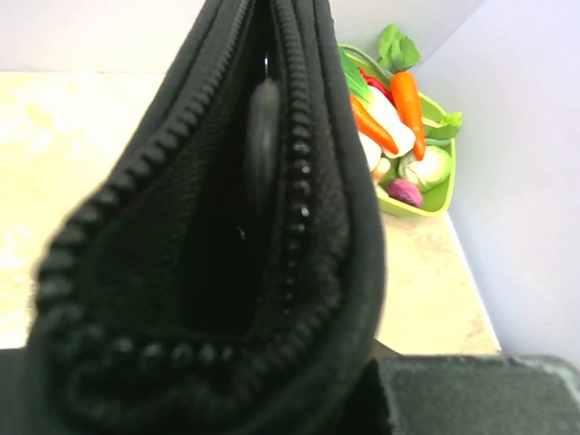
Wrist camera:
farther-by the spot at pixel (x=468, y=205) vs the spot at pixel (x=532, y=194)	121 mm
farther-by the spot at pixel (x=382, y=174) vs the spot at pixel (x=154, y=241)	585 mm
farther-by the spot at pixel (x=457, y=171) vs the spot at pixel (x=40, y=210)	316 mm
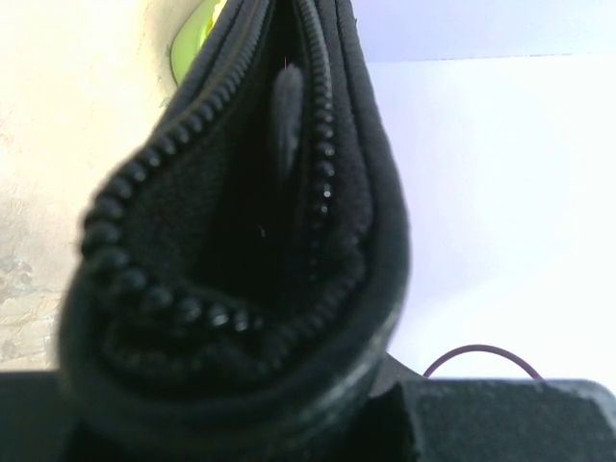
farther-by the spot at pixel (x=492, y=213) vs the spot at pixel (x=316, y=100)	674 mm
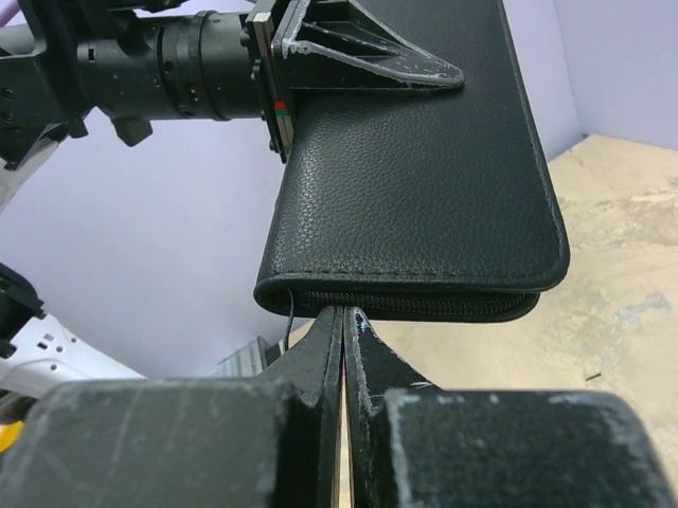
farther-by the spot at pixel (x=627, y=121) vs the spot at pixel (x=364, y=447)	637 mm
